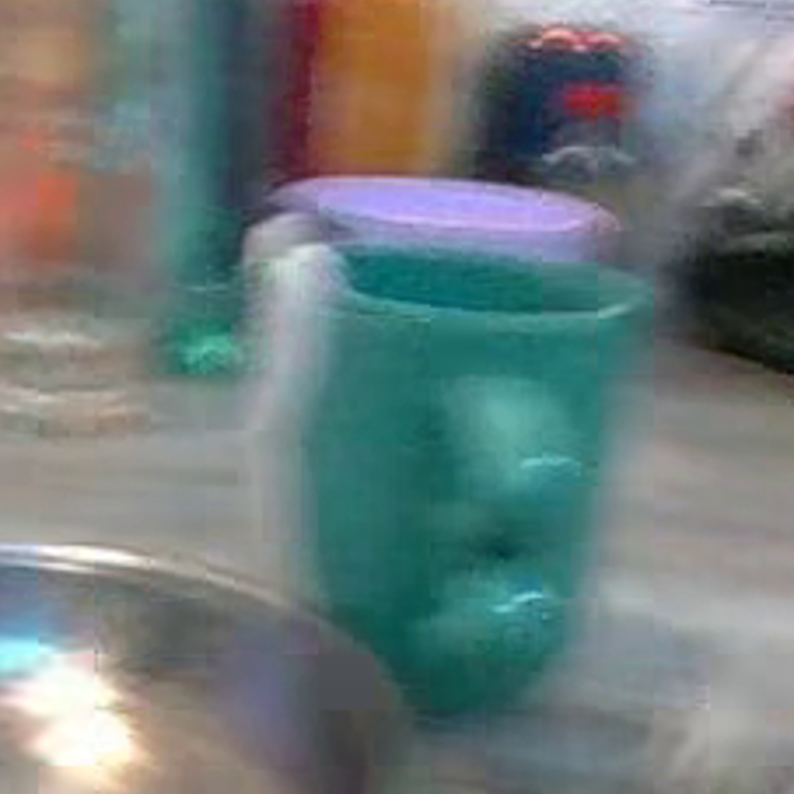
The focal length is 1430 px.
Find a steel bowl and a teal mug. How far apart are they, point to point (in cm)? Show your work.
Steel bowl: at (166, 788), depth ≈ 26.6 cm
Teal mug: at (438, 397), depth ≈ 26.3 cm
Difference across the image ≈ 8.9 cm
Depth difference = 26.6 - 26.3 = 0.3 cm
Distance = sqrt(difference across the image^2 + depth difference^2) = sqrt(8.9^2 + 0.3^2) = 8.9 cm
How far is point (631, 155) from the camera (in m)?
0.693
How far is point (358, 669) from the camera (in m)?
0.266
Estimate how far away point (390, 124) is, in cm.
69.9
